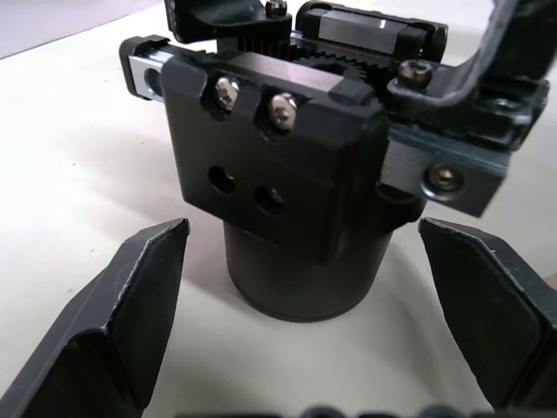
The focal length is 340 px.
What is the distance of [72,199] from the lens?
12.5 centimetres

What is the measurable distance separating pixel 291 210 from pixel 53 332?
0.045m

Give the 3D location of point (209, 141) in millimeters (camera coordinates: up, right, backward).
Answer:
(12, -12, -60)

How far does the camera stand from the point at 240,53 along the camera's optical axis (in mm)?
63

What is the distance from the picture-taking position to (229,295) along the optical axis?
98 mm

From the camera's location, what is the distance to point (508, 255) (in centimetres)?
6.8

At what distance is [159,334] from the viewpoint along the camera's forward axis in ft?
0.258

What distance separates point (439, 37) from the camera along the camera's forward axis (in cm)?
7.1

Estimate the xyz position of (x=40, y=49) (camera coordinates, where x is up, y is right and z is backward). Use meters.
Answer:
(0.114, -0.172, -0.244)

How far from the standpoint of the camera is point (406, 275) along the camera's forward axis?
0.341 feet

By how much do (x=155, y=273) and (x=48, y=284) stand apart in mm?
45

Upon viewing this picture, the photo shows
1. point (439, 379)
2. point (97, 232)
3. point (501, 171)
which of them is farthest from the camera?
point (97, 232)

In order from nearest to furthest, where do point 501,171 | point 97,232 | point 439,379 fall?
1. point 501,171
2. point 439,379
3. point 97,232

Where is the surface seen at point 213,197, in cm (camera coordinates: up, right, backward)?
(0.2, -1.2, -6.6)

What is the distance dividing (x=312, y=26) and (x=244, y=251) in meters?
0.056

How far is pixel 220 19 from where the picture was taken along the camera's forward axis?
0.233 feet

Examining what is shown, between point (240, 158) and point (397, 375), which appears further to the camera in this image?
point (397, 375)

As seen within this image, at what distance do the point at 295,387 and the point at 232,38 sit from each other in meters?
0.081

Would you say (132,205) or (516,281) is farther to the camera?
(132,205)

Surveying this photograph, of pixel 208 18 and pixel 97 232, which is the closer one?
pixel 208 18

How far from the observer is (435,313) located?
95 mm

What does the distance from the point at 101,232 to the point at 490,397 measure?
115mm

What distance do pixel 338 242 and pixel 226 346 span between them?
0.045 m
